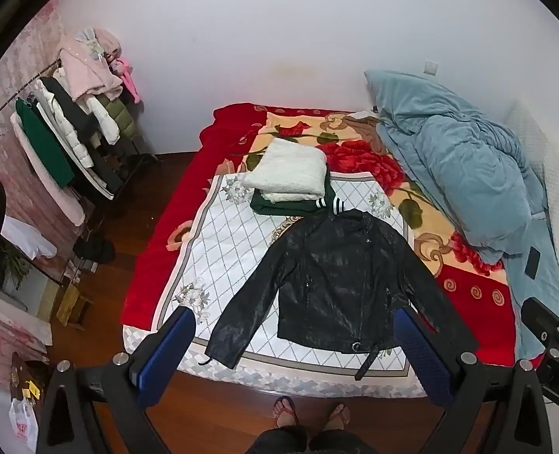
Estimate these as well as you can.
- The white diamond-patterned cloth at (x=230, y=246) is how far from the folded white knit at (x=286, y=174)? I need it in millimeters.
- roughly 397 mm
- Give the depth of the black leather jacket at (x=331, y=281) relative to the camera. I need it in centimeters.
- roughly 88 cm
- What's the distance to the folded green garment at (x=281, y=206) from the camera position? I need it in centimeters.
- roughly 109 cm
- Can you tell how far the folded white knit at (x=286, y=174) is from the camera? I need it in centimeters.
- roughly 101 cm
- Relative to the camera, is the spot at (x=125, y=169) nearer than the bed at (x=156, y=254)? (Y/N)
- N
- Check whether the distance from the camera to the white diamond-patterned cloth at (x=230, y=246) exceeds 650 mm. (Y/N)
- Y
